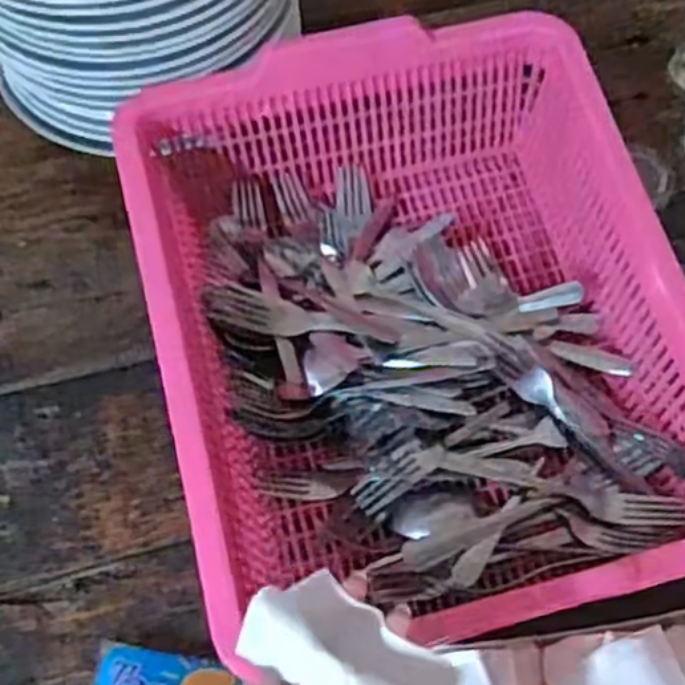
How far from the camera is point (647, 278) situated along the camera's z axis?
54.5 cm

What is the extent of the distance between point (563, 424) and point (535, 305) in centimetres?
8.2

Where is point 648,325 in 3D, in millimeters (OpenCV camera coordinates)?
(191, -9, 552)

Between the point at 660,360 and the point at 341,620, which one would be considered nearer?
the point at 341,620

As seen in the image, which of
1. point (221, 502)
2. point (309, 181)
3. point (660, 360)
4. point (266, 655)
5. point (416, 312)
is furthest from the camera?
point (309, 181)

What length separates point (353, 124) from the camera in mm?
664

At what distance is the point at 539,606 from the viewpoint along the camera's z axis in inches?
17.72

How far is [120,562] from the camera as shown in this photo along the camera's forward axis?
0.605m

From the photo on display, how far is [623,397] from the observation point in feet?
1.941

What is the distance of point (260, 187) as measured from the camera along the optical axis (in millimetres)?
671

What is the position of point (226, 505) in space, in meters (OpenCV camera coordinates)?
(-0.062, 0.090, 0.498)

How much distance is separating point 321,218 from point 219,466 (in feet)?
0.749

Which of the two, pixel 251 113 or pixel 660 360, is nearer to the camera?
pixel 660 360

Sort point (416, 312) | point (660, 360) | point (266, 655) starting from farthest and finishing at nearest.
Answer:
1. point (416, 312)
2. point (660, 360)
3. point (266, 655)

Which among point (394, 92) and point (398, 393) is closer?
point (398, 393)

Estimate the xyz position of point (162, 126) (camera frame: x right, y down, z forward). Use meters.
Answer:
(-0.112, -0.136, 0.620)

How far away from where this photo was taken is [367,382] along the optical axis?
59.8 cm

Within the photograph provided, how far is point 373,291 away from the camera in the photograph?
62.5cm

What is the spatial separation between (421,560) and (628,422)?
0.535ft

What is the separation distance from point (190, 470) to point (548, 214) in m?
0.330

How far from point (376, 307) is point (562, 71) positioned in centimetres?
20.2

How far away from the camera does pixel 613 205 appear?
1.858 feet

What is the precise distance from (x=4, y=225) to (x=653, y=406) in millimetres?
496
